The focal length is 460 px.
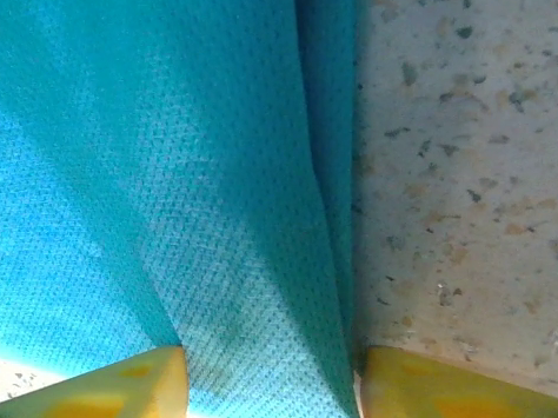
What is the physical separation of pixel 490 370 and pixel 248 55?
0.067 m

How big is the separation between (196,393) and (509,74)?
0.085 meters

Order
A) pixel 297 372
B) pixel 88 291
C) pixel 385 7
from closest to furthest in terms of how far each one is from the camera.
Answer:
pixel 385 7 < pixel 297 372 < pixel 88 291

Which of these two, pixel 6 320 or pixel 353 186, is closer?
pixel 353 186

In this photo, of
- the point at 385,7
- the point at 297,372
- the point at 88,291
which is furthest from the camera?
the point at 88,291

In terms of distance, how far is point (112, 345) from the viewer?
10.8 centimetres

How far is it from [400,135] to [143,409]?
0.183 ft

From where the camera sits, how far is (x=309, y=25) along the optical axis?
0.216 ft

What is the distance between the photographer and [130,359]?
8.3cm

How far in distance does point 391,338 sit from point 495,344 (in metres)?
0.018

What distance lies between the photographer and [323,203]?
75 millimetres

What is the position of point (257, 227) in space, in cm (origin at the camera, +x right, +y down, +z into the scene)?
(-0.4, 0.3, 7.7)

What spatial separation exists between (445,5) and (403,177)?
25mm

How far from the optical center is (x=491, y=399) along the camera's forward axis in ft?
0.232

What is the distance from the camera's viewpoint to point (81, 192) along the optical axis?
0.311ft

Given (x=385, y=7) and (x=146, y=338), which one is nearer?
(x=385, y=7)

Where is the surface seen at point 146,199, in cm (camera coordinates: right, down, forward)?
(-2.5, -0.2, 8.5)

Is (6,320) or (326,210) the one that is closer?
(326,210)

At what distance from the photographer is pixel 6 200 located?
0.343ft

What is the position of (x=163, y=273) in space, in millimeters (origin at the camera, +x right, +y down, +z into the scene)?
(-23, 13, 89)

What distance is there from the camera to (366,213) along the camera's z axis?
0.258 ft

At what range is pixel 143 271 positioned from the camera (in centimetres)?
9.4

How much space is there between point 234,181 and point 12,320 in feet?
0.276
